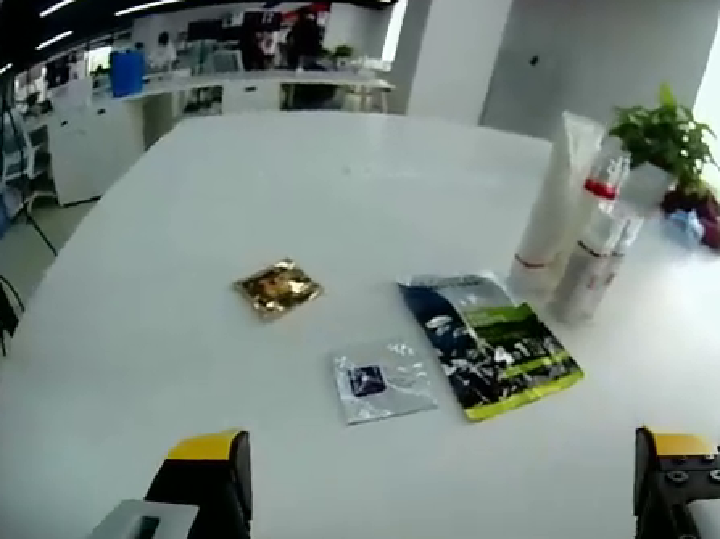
[request] Which one is farther, camera-wise: the small white bottle at pixel (587,271) or the potted plant at pixel (666,142)? Tell me briefly.
[reply] the potted plant
[request] What's the distance from my viewpoint to the tall white tube at pixel (553,206) (cm)? No need to be exact. Tell me briefly.
[reply] Somewhere near 27 cm.
[request] which one closer to camera, the gold foil sachet at pixel (277,287) or the white tabletop at pixel (368,536)? Tell me briefly.
[reply] Closer: the white tabletop
